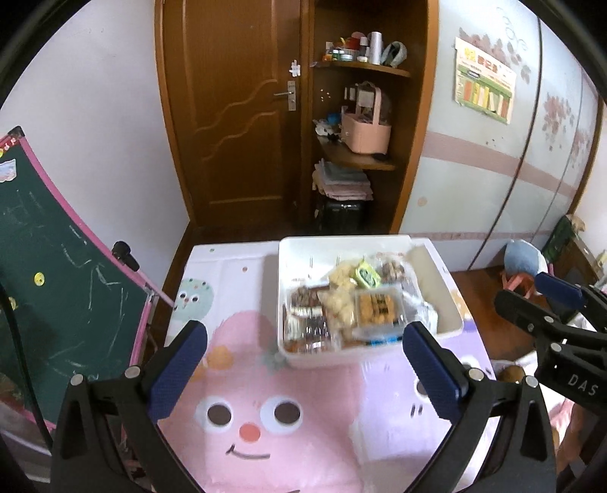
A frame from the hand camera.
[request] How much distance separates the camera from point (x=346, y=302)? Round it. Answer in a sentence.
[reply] That's 40 cm.
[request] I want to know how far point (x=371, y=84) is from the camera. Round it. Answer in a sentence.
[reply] It's 76 cm away.
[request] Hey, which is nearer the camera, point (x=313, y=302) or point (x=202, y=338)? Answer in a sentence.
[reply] Point (x=202, y=338) is nearer the lens.
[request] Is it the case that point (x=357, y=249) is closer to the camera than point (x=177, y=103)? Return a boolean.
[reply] True
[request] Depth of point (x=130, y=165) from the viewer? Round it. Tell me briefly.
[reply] 83 cm or so.
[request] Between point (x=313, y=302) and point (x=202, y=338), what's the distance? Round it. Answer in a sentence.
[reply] It comes to 32 cm.
